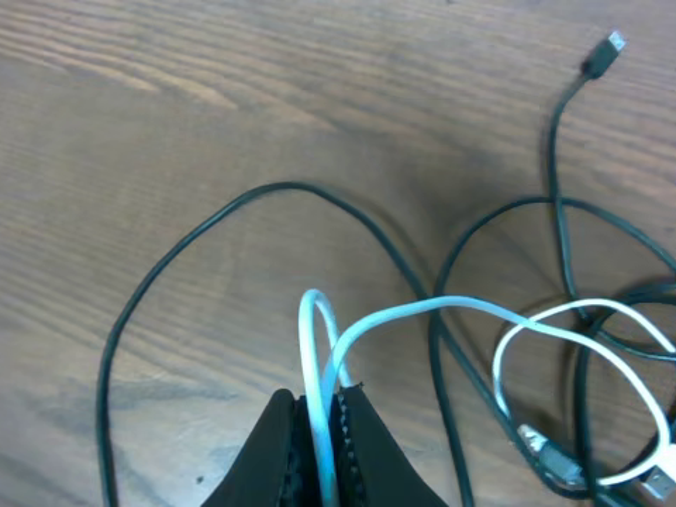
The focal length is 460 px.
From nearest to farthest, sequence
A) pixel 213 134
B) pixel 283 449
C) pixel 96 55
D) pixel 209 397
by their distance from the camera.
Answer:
pixel 283 449 < pixel 209 397 < pixel 213 134 < pixel 96 55

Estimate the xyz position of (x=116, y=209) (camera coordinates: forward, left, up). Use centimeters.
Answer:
(29.4, 14.6, 2.9)

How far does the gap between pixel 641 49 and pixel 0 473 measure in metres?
0.489

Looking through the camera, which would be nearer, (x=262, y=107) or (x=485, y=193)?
(x=485, y=193)

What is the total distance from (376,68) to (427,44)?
0.042m

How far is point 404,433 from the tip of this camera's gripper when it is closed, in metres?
0.172

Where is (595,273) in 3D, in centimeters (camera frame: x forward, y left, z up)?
(27.7, -15.2, -1.2)

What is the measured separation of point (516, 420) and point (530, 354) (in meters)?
0.037

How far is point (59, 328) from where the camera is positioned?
0.883 ft

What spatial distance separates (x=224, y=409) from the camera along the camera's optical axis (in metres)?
0.254

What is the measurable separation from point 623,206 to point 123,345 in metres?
0.317

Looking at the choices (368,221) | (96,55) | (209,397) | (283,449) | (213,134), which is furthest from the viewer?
(96,55)

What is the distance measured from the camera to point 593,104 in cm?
31.5

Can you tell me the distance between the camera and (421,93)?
319mm

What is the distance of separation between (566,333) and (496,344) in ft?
0.134

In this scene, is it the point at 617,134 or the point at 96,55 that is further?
the point at 96,55

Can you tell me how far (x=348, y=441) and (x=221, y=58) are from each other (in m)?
0.324

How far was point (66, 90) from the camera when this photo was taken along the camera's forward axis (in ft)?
1.066

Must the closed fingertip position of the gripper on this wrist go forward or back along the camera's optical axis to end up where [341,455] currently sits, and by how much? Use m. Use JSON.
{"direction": "back", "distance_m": 0.019}

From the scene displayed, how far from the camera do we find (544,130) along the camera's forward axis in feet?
1.013

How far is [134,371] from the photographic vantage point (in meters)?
0.261

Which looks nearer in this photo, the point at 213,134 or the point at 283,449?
the point at 283,449

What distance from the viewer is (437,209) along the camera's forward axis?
0.291 m

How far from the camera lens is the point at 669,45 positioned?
1.081 ft

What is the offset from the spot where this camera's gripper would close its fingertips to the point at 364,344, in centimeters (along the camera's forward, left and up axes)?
(16.9, -2.0, -1.8)

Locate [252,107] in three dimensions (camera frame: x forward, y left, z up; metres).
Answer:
(0.318, 0.060, 0.102)

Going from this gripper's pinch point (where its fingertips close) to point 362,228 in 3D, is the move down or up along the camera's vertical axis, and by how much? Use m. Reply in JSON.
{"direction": "up", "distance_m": 0.049}
